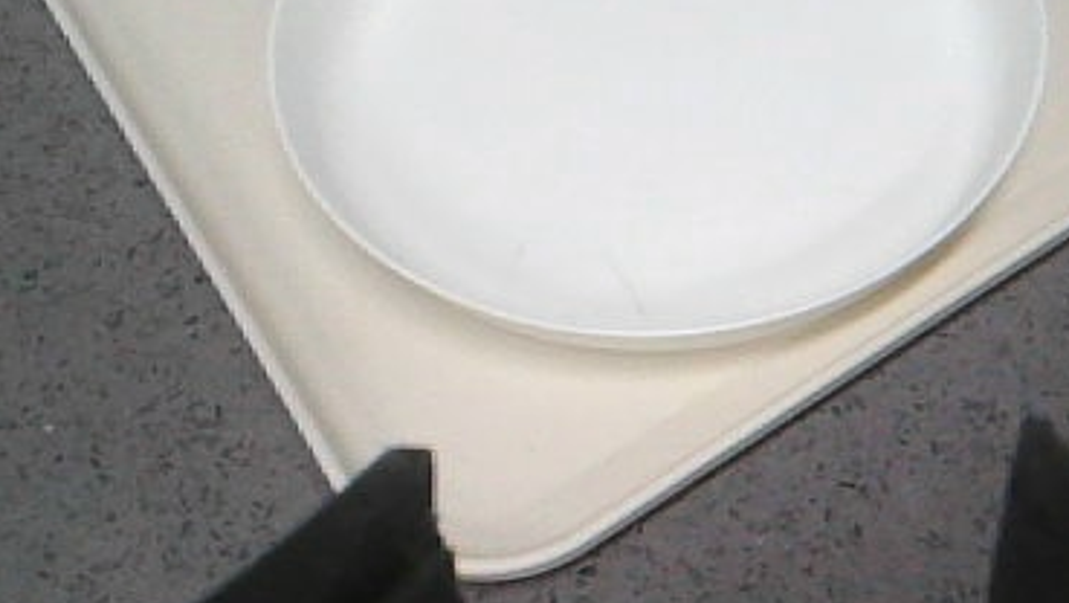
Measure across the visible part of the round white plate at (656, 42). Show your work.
Real size ≈ 18.1 cm
Edges: (270, 56), (1044, 56)
Apparent size = 1044 - 270 = 774 px
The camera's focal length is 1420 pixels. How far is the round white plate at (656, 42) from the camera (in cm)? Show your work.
Depth = focal length × real size / apparent size = 1420 × 18.1 / 774 = 33.2 cm
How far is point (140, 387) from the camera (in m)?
0.305
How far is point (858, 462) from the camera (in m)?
0.292
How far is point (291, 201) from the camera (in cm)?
33.1
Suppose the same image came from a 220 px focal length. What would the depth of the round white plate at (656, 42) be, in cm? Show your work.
Depth = focal length × real size / apparent size = 220 × 18.1 / 774 = 5.1 cm
